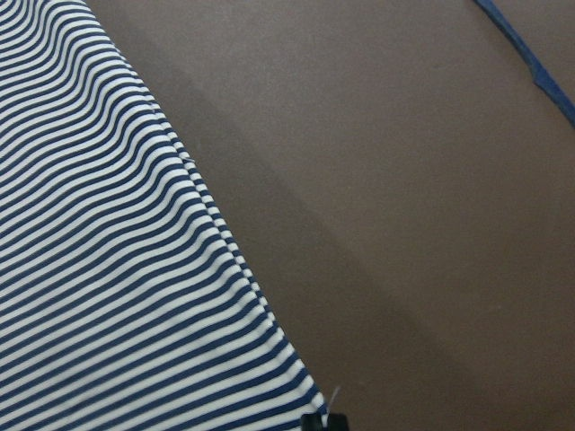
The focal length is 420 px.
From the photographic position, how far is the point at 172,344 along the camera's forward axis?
166 millimetres

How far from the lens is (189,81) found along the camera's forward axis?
230mm

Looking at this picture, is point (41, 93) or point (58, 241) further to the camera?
point (41, 93)

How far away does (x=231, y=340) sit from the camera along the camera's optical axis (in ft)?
0.53

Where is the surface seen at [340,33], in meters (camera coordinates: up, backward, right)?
(0.101, -0.233, 0.029)

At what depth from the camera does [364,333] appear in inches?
7.90

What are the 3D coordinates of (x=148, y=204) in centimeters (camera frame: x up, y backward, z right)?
(0.4, -18.1, -6.1)

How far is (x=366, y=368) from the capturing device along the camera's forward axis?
0.20 m

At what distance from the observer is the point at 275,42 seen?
0.764ft

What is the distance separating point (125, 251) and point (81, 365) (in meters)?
0.05

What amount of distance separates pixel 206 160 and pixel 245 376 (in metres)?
0.11

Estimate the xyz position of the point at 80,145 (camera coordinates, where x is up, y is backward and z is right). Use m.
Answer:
(0.032, -0.196, -0.098)

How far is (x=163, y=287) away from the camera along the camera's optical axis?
0.560 ft

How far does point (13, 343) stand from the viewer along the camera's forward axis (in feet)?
0.58

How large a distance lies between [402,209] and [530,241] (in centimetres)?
6.5

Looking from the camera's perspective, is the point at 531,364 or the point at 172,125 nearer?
the point at 531,364

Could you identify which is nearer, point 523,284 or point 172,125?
point 523,284

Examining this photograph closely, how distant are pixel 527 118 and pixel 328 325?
15.0cm

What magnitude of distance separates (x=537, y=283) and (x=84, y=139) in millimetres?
229

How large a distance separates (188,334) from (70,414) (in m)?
0.06

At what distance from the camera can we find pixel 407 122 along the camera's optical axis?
0.22 meters
